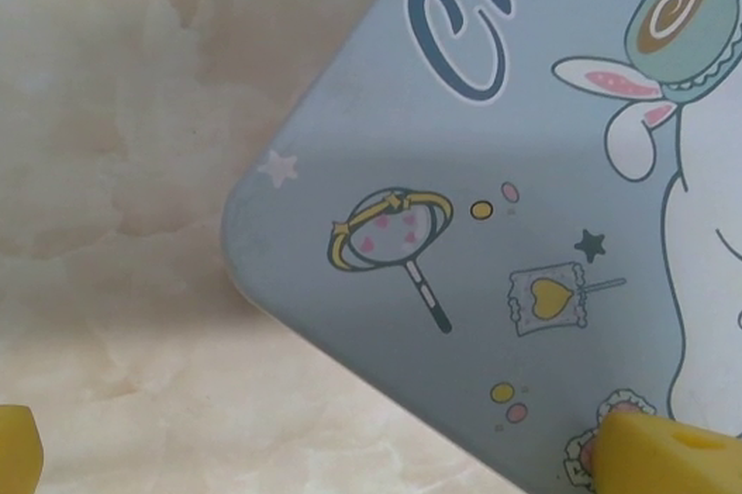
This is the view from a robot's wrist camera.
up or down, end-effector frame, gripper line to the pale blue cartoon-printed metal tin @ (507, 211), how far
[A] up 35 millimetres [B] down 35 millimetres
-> [A]
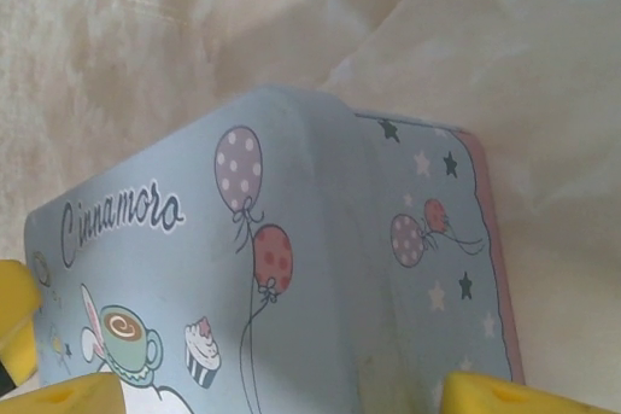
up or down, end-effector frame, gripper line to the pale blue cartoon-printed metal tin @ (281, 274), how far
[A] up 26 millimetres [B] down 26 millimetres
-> [A]
